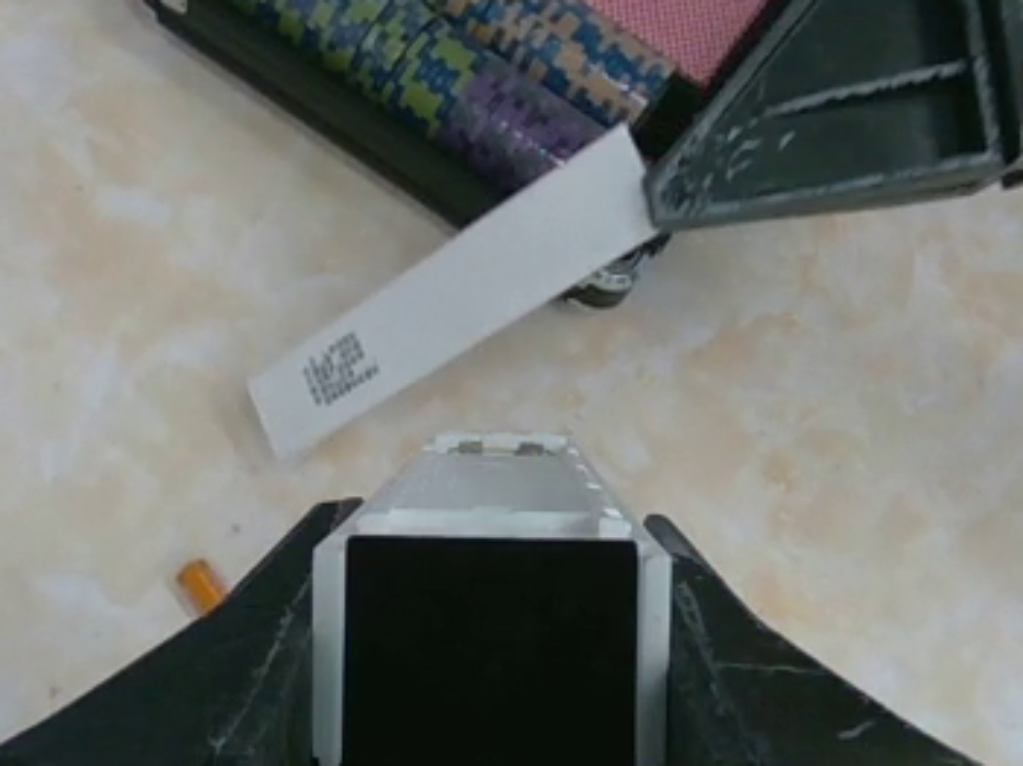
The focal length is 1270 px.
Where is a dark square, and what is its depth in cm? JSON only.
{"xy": [489, 618], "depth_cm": 10.2}
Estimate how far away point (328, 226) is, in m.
0.448
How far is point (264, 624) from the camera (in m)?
0.106
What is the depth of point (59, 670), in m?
0.367
